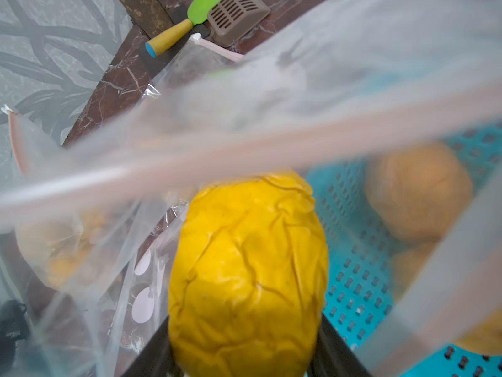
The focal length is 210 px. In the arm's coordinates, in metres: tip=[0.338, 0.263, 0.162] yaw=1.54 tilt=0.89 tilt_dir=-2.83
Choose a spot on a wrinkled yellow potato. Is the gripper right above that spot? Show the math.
Wrinkled yellow potato: at (248, 271)
Going straight down, the gripper lands at: (245, 311)
Gap right in the picture ≈ 0.016 m
Gap up in the picture ≈ 0.015 m
Picture right, in the arm's axes = (cos(yaw), sin(yaw)) = (cos(1.54), sin(1.54)) = (0.031, 1.000)
Picture up, in the arm's axes = (-sin(yaw), cos(yaw)) = (-1.000, 0.031)
Move = gap right × picture right + gap up × picture up = 0.016 × (0.031, 1.000) + 0.015 × (-1.000, 0.031) = (-0.015, 0.016) m
Target = tip + move = (0.338, 0.263) + (-0.015, 0.016) = (0.323, 0.279) m
Distance to move = √((-0.015)² + 0.016²) = 0.022 m
Lined up (within 0.02 m)? 0.022 ≥ 0.02, so no
